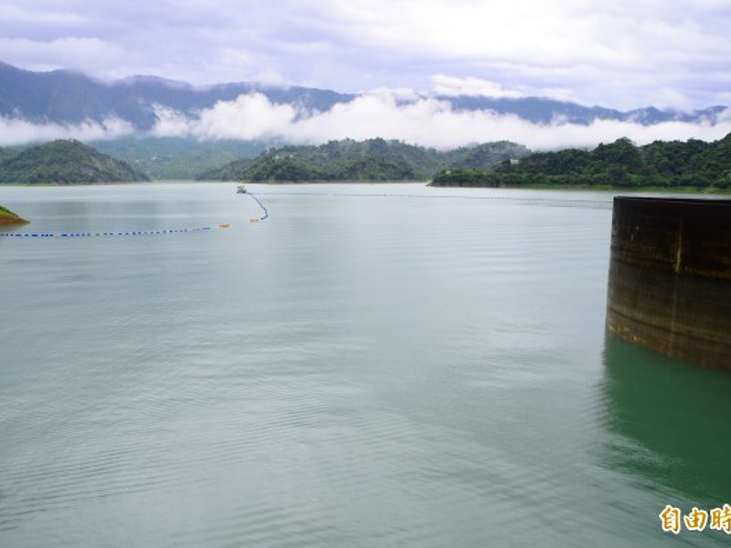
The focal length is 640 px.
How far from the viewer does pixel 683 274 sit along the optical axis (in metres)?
14.5

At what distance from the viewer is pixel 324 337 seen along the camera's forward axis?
1860cm

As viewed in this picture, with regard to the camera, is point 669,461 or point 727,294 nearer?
point 669,461

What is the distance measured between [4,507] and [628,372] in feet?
43.0

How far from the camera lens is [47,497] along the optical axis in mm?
9557

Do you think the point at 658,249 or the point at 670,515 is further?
the point at 658,249

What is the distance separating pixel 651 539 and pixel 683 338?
7.40 m

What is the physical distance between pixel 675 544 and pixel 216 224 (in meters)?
56.0

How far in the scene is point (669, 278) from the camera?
14908 mm

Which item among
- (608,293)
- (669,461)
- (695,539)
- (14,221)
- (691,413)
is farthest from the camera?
(14,221)

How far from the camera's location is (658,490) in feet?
33.0

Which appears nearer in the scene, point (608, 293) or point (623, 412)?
point (623, 412)

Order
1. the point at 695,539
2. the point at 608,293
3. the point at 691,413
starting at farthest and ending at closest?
1. the point at 608,293
2. the point at 691,413
3. the point at 695,539

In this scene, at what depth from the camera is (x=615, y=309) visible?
17.8 metres

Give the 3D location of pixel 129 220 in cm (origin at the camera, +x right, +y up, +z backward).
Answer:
(-2368, 540, -6425)

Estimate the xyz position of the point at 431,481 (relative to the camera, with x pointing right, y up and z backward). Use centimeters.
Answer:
(104, -326, -1007)

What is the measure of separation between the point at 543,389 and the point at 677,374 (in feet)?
10.6

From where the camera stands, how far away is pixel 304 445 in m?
11.3

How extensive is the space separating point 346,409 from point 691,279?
27.1 ft

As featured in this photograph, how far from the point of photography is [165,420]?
12372 millimetres

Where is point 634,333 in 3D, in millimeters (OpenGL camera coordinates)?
(7039, -1552, -16681)

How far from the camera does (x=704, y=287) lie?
46.1 feet

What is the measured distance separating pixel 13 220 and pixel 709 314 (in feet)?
188
